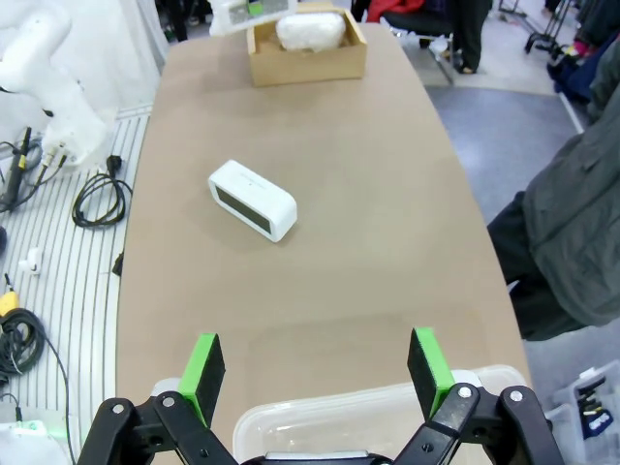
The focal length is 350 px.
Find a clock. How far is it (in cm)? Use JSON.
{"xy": [252, 200], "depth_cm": 48.2}
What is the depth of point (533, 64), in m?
2.363
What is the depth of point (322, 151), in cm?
61.6
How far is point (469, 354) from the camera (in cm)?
44.7
